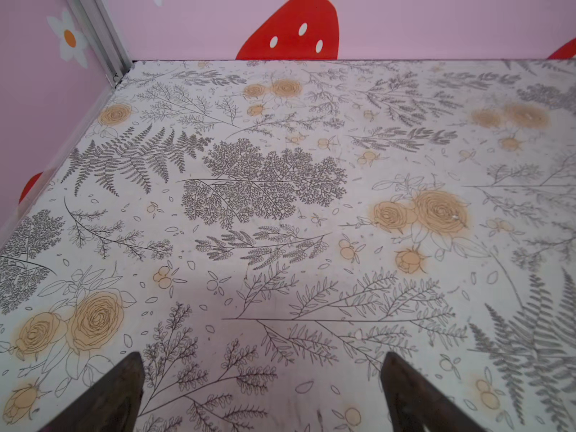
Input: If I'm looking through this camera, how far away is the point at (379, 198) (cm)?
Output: Roughly 22.4cm.
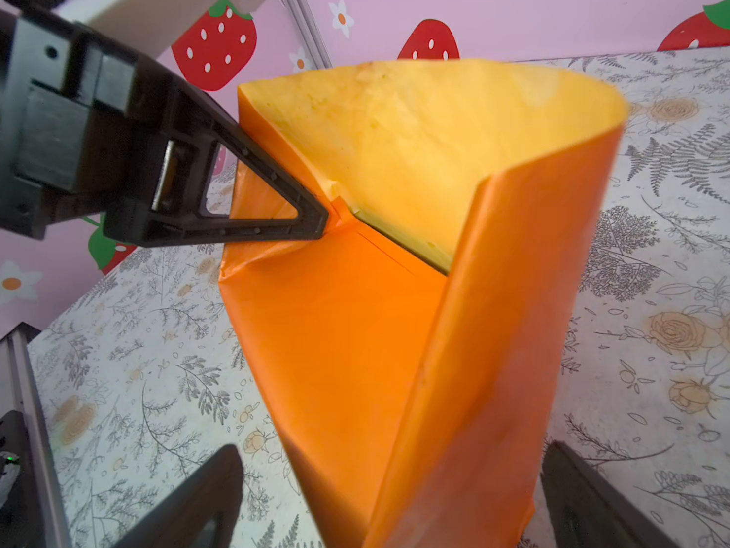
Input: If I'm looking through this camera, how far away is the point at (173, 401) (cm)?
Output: Roughly 33.9cm.
